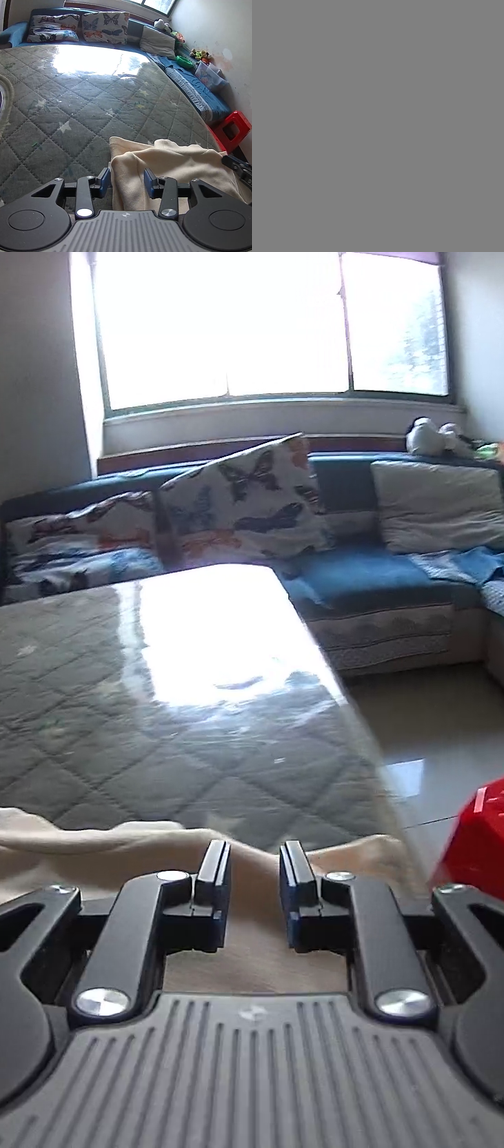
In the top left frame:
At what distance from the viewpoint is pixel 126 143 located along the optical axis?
208 mm

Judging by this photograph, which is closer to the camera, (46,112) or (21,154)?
(21,154)

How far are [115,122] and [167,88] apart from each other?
0.821 ft

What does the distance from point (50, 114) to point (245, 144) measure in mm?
2077

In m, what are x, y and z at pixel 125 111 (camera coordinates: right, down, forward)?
(-0.001, -0.027, 0.283)

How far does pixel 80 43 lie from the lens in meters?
1.344

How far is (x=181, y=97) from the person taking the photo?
0.419m

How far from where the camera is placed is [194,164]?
0.223 m

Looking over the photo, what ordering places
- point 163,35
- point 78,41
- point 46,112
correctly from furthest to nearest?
point 163,35 → point 78,41 → point 46,112

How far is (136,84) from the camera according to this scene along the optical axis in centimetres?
37.3

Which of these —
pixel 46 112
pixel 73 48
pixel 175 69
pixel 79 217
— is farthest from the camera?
pixel 175 69

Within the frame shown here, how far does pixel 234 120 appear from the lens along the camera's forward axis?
1247 mm

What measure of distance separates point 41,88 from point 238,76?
212.4cm

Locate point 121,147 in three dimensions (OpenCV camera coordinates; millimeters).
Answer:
(-6, 30, 203)

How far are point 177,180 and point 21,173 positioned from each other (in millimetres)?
212

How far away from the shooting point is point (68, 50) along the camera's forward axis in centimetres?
40.4

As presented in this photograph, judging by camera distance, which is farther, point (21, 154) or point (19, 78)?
point (19, 78)

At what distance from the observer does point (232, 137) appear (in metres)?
1.387

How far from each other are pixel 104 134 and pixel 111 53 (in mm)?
375

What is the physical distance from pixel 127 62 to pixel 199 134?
328mm

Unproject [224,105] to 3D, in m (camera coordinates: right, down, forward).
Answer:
(1.257, -0.288, 1.519)

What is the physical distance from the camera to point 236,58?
1381 millimetres

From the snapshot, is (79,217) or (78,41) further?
(78,41)
